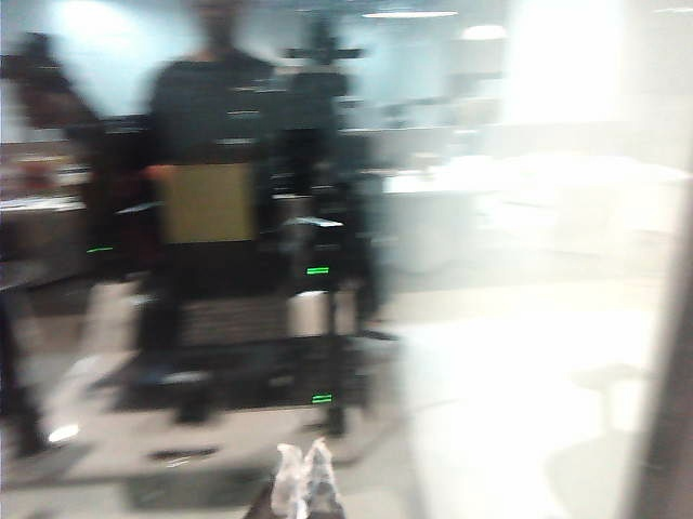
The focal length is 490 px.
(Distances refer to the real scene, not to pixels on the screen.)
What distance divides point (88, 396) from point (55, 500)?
30.1 centimetres

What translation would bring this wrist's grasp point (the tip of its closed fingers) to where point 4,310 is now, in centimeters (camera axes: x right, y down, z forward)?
(-65.7, 6.4, 85.1)

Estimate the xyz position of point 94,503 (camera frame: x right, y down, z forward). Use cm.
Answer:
(-47.5, 45.2, 90.8)

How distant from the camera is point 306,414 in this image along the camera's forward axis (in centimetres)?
109.1

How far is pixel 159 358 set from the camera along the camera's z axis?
1.251 metres

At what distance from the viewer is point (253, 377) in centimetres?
114.8

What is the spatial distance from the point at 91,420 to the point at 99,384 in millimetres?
123

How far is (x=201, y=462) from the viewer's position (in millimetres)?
969

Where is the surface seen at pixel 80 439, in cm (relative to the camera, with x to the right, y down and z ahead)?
(-57.0, 38.1, 103.8)

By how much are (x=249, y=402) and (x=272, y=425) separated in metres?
0.096

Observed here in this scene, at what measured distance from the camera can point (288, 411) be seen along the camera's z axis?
110.1cm

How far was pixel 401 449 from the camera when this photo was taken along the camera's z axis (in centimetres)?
102.4

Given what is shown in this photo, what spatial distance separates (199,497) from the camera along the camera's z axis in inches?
36.07

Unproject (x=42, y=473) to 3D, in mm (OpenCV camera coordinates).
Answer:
(-602, 419, 957)

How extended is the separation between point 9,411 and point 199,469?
38.5 cm

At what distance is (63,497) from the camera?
92.1 cm

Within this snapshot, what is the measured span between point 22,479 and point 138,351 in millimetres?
398

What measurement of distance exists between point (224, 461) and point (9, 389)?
0.433 metres

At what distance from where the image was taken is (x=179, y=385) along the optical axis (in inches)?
42.36
